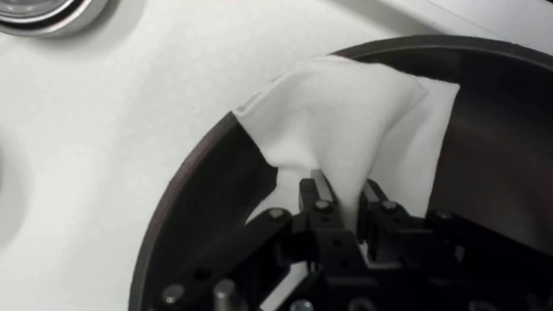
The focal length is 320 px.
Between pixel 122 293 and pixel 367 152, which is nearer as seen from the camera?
pixel 367 152

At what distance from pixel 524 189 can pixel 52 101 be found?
32.6 cm

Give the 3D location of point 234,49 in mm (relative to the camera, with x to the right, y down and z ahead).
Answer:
(-29, -73, 218)

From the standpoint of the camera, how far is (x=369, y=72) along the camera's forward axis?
0.470 feet

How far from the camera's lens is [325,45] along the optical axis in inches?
8.51

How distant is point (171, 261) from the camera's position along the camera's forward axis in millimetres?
186

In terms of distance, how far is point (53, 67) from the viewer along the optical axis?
0.734ft

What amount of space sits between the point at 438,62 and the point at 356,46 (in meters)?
0.05

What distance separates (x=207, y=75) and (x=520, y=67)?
0.18 metres

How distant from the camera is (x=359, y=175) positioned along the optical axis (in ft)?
0.47

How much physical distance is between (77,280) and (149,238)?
109 millimetres

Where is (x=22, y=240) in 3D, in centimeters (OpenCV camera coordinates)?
(-18.4, 6.2, 22.9)

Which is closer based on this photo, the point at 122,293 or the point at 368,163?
the point at 368,163

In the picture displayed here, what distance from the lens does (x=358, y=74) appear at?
0.473 ft

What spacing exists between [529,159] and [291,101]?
0.525ft

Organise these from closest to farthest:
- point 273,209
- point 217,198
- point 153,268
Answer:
point 273,209 → point 153,268 → point 217,198

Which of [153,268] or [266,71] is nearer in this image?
[153,268]

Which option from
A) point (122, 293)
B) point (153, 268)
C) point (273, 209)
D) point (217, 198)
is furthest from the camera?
point (122, 293)

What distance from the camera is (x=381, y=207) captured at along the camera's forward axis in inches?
5.11

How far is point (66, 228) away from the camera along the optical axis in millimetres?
228

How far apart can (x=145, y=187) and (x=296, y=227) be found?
0.14 metres

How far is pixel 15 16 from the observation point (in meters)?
0.20

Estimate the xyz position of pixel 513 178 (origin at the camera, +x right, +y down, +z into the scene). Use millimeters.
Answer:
(155, 15, 207)
